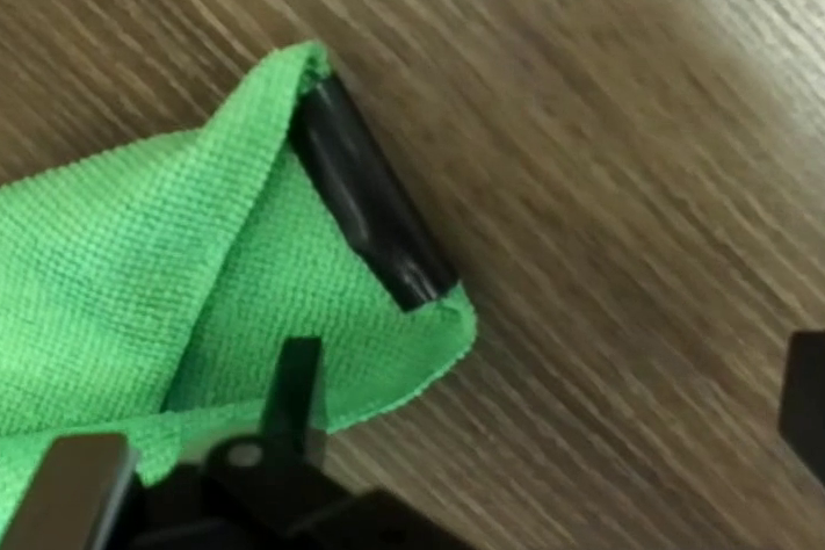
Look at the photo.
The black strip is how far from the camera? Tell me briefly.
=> The black strip sits about 6.7 inches away.
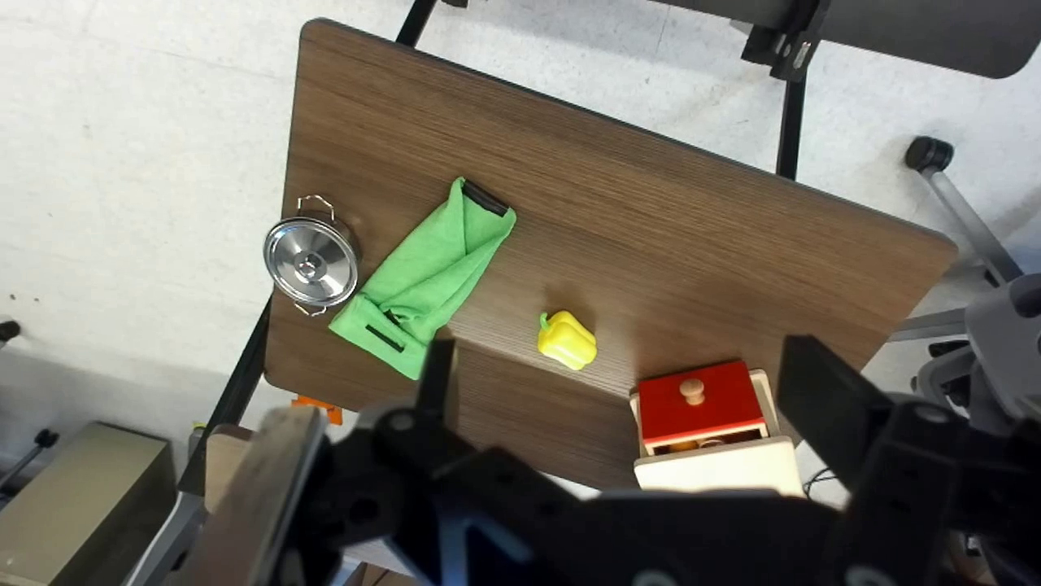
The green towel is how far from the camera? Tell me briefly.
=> The green towel sits about 24.4 inches away.
